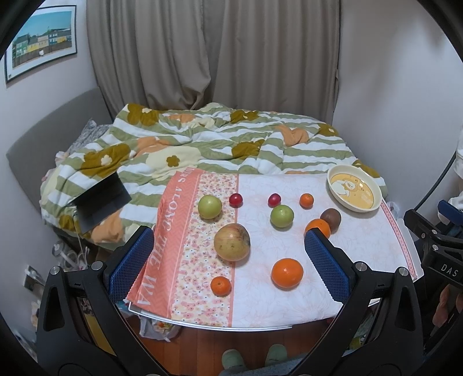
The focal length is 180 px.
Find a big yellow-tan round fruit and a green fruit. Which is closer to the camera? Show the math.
Big yellow-tan round fruit: pixel (232, 240), depth ~ 29.0 cm
Green fruit: pixel (282, 216), depth ~ 35.9 cm
Comparison: 29.0 < 35.9
Answer: big yellow-tan round fruit
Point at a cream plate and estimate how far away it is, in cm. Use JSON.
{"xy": [351, 186], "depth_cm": 47.0}
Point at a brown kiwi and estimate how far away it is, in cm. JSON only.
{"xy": [330, 216], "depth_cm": 35.4}
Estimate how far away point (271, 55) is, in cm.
116.9
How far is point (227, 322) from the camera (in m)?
0.228
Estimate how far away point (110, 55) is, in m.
0.994
